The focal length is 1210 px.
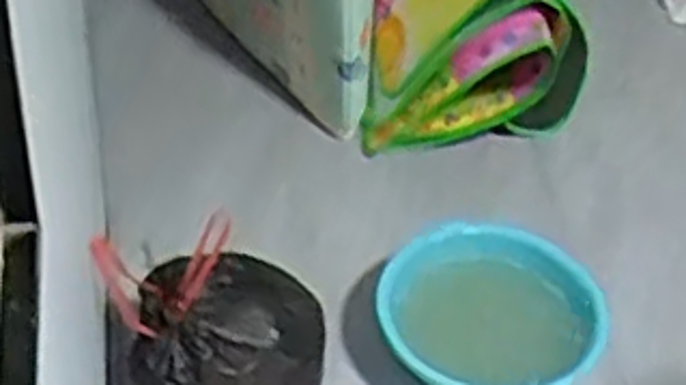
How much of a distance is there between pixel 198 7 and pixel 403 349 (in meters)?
1.17

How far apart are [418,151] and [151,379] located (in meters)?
0.95

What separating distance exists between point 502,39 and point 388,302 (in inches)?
24.52

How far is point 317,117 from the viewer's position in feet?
8.20

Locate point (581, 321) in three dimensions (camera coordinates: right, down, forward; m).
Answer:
(0.395, 0.213, 1.990)

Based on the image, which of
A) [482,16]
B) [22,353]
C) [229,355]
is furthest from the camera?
[482,16]

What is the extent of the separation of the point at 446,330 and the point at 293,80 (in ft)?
2.56

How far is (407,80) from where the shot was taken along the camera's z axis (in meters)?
2.40

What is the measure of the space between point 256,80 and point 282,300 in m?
0.81

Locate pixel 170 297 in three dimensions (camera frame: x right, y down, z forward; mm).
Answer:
(-243, 149, 1712)

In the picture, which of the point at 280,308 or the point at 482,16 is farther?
the point at 482,16

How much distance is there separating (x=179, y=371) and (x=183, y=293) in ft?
0.36

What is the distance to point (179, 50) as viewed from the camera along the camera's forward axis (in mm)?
2453

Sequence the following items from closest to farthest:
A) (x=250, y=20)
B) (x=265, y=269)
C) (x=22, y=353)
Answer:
(x=22, y=353) → (x=265, y=269) → (x=250, y=20)

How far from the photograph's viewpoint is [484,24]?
2.30 metres

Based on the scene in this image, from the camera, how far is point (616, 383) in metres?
1.97

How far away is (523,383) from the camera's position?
191.1 centimetres

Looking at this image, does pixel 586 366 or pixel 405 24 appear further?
pixel 405 24

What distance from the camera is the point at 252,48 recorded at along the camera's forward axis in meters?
2.69

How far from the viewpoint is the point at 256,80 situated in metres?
2.56

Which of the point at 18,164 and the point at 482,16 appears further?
the point at 482,16

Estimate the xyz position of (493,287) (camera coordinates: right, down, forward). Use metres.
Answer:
(0.248, 0.156, 1.989)

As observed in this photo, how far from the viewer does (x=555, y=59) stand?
2332 millimetres
